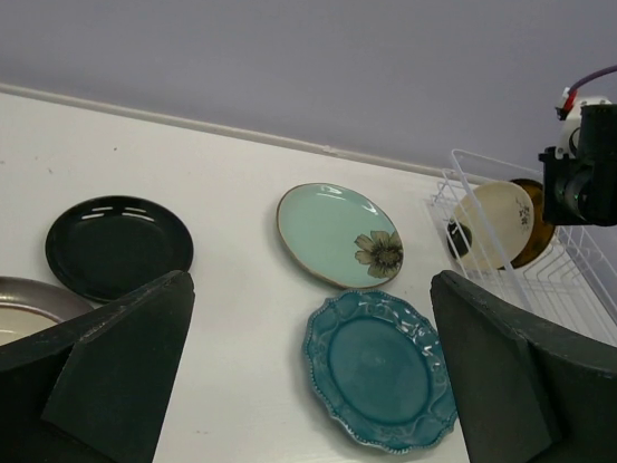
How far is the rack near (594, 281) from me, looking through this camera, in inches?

Close to 32.7 inches.

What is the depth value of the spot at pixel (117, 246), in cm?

Maybe 49.7 centimetres.

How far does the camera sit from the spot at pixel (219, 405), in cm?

Roughly 42.6 centimetres.

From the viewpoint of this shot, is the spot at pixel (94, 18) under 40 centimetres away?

no

